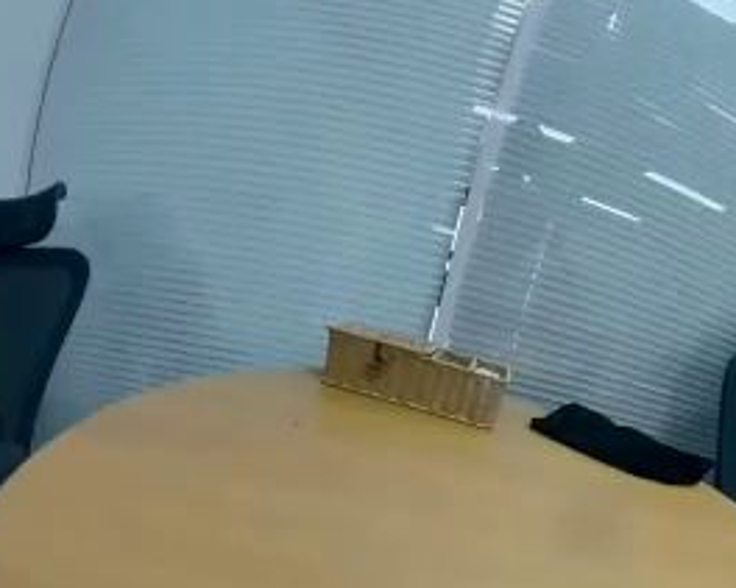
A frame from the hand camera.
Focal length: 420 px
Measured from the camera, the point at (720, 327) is 77.9 cm away.
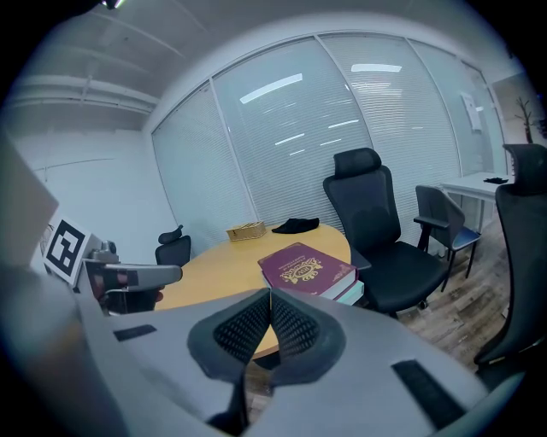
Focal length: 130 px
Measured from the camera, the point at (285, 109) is 79.6 cm away.
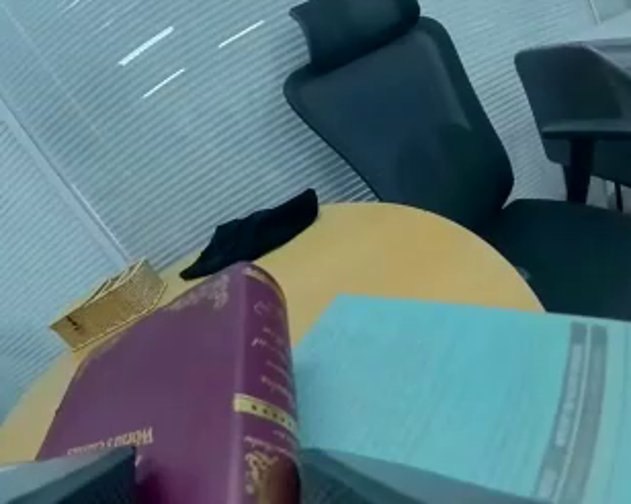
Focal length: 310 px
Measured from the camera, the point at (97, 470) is 5.3 cm away.
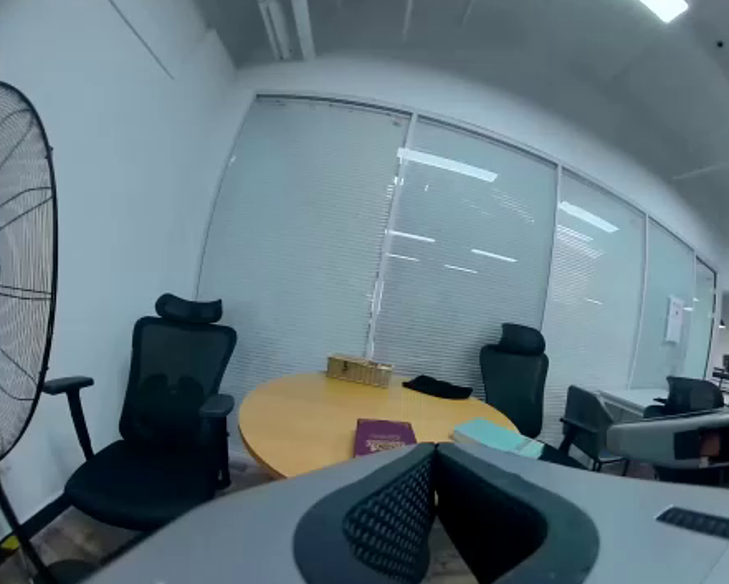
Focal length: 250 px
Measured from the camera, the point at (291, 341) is 137.1 cm away.
